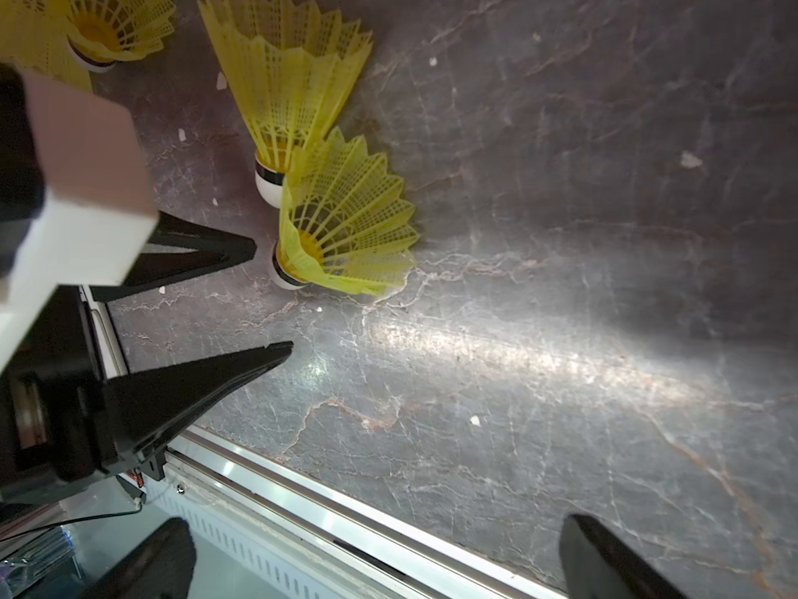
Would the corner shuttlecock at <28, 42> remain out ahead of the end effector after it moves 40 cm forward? no
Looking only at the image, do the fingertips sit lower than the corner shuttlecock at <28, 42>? yes
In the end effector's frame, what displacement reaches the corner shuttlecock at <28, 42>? left 0.215 m, up 0.125 m, forward 0.218 m
